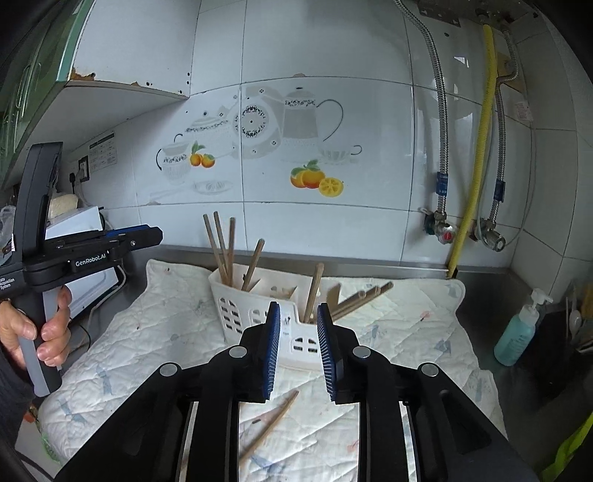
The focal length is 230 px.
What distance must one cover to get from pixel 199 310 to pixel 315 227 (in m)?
0.311

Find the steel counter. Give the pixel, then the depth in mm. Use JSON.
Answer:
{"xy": [482, 293], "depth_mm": 398}

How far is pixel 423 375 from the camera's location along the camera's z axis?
61 millimetres

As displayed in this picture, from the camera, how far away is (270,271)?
355 millimetres

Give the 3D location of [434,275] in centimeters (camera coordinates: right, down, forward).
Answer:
(28.9, 4.9, 41.0)

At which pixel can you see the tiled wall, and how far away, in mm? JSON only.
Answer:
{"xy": [371, 230], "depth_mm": 429}

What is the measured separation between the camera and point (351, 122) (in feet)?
1.160

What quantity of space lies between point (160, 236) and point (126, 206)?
1.578 ft

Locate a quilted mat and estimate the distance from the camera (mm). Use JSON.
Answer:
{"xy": [408, 334], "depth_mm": 391}

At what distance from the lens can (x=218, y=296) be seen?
331 millimetres

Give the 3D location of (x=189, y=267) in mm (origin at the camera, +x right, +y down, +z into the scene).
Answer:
(-251, 36, 501)

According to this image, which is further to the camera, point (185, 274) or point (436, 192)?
point (185, 274)

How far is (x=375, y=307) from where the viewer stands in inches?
17.43

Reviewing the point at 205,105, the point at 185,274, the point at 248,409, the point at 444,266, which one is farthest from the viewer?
the point at 185,274

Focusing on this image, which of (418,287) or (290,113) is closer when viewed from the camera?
(290,113)

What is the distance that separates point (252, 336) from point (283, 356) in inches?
10.77

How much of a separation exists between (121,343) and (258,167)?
0.460m

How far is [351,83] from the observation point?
1.052 feet

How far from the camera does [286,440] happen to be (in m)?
0.220

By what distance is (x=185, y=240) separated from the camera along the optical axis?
1.703ft
